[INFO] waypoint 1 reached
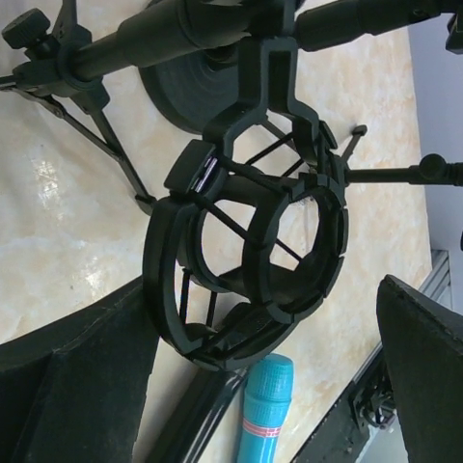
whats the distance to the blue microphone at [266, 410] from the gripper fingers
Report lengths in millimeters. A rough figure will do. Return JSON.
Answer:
{"estimate_mm": 276}
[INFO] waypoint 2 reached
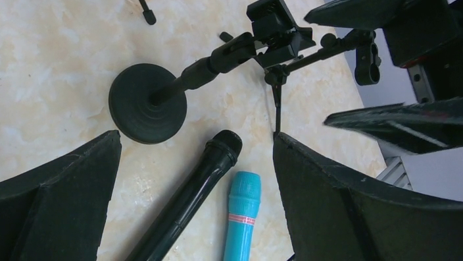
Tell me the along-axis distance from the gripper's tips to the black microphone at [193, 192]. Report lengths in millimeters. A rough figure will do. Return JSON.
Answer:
{"estimate_mm": 64}
